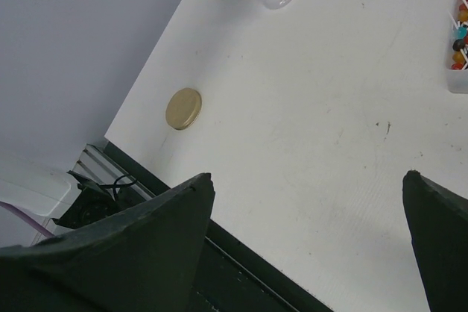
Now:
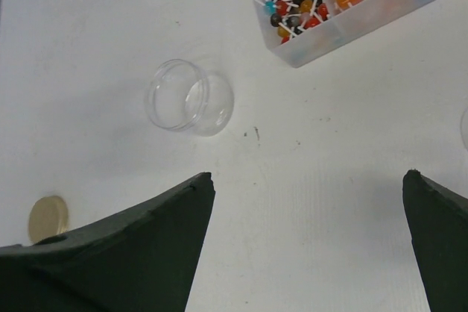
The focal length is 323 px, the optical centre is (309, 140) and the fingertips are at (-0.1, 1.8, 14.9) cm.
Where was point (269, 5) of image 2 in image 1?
[460, 30]
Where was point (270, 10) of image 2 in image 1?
[459, 34]
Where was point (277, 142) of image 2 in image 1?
[402, 144]
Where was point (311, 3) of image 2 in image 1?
out of view
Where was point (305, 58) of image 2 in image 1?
[465, 89]
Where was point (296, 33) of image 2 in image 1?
out of view
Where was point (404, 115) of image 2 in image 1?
out of view
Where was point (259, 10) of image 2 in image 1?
[451, 30]
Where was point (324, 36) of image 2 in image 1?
out of view
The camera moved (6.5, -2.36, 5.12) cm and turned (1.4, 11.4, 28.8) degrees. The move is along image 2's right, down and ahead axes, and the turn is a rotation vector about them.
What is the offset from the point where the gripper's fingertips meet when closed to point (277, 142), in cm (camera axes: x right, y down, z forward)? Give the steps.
In image 1: (402, 144)
Lens distortion: small
Corrected for the turn = (402, 144) rotated by (-1.4, -11.4, -28.8) degrees = (331, 123)
Parallax in x = 331 − 277 = 54 px
Pixels from centre = 331 − 309 = 22 px
Depth = (focal length × move right − pixels from centre × move ahead) ÷ parallax = (323 × 6.5 − 22 × 5.12) ÷ 54 = (2099.5 − 112.64) ÷ 54 = 1986.86 ÷ 54 = 36.8 cm
Right of the camera = (x − centre x) × depth ÷ focal length = (277 − 309) × 36.8 ÷ 323 = -3.6 cm
Down from the camera = (y − centre y) × depth ÷ focal length = (142 − 140) × 36.8 ÷ 323 = 0.2 cm
From the fingertips = (right, down, depth) − fingertips = (-3.6, 0.2, 36.8) − (-0.1, 1.8, 14.9) = (-3.5, -1.6, 21.9) cm
Between the fingers? no
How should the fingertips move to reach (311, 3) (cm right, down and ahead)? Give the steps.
In image 1: out of view, so can't triangulate
Depth by eye ≈ 34.3 cm
Right of the camera = (x − centre x) × depth ÷ focal length = (311 − 309) × 34.3 ÷ 323 = 0.2 cm
Down from the camera = (y − centre y) × depth ÷ focal length = (3 − 140) × 34.3 ÷ 323 = -14.5 cm
From the fingertips = (right, down, depth) − fingertips = (0.2, -14.5, 34.3) − (-0.1, 1.8, 14.9) = (0.3, -16.3, 19.4) cm
Between the fingers? no
